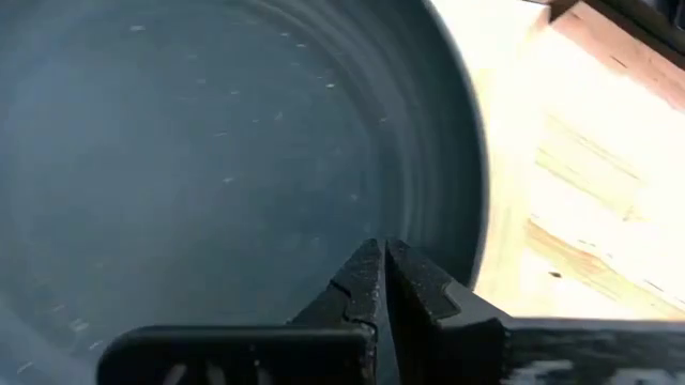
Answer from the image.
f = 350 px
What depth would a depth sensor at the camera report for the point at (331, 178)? 12.8cm
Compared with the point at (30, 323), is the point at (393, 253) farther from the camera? no
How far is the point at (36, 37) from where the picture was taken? 10.8cm
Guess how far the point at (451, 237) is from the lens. 12.6cm
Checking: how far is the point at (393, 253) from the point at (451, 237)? 4.4cm
